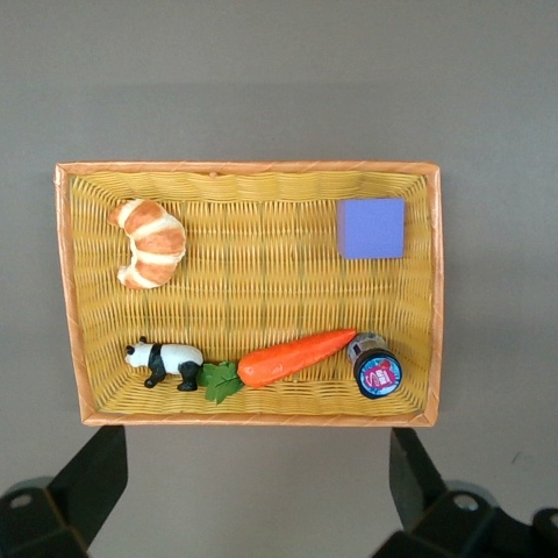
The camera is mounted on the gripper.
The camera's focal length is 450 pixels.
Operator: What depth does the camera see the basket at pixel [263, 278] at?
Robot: 530 mm
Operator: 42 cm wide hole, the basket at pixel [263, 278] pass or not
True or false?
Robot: true
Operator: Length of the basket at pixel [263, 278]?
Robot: 394 mm
